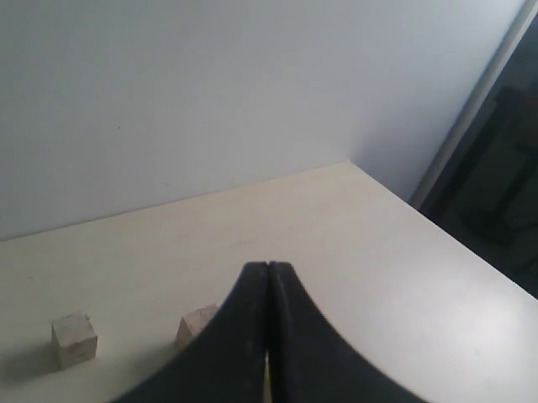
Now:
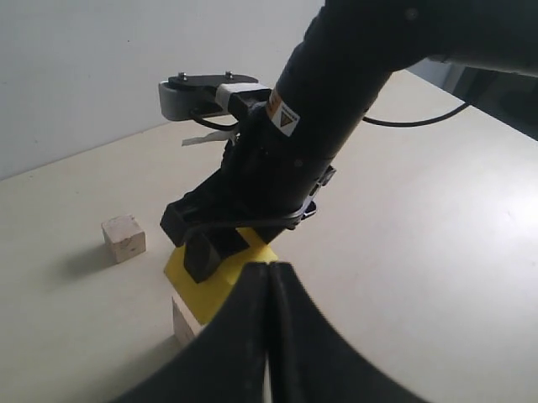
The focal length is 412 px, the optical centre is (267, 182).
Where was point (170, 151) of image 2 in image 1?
[141, 241]
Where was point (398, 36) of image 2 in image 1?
moved
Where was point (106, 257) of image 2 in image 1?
[50, 361]
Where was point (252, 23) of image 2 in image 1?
[243, 126]
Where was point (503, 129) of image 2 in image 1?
[470, 257]
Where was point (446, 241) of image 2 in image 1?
[415, 375]
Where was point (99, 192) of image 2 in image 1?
[57, 281]
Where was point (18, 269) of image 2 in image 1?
out of view
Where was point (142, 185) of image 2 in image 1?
[105, 276]
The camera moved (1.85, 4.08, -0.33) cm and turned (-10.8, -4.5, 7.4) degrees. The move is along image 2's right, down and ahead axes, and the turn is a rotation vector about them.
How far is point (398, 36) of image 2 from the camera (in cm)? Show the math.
In image 1: it moved, so can't triangulate
Depth by eye: about 20.8 cm
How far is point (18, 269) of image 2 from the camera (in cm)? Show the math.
In image 1: out of view, so can't triangulate
Depth by eye: about 50.4 cm
